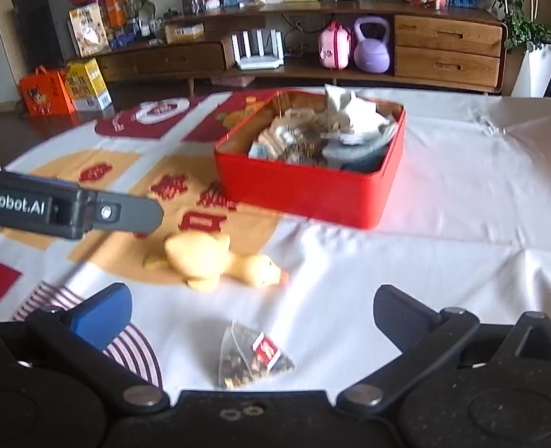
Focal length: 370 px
Q1. Point (320,60) is how far from the camera?
1: 35.9 in
2: 64.2 in
A1. 2: 64.2 in

Q2. Point (83,266) is how far from the camera?
1: 3.4 in
2: 1.7 in
3: 13.6 in
4: 6.8 in
A2. 3: 13.6 in

Q3. Point (235,290) is how far from the camera?
1: 12.5 in
2: 5.8 in
A3. 1: 12.5 in

Q4. Point (275,361) is how far from the camera?
1: 4.7 in
2: 9.9 in
A4. 2: 9.9 in

Q5. Point (332,313) is how far from the camera?
1: 11.4 in
2: 16.5 in
3: 8.0 in
A5. 1: 11.4 in

Q6. Point (349,114) is how far from the camera?
1: 8.1 in
2: 15.1 in
A6. 2: 15.1 in

Q7. Depth estimate for point (534,47), please.
1: 79.7 in
2: 135.5 in
3: 46.9 in
4: 230.4 in
A7. 3: 46.9 in

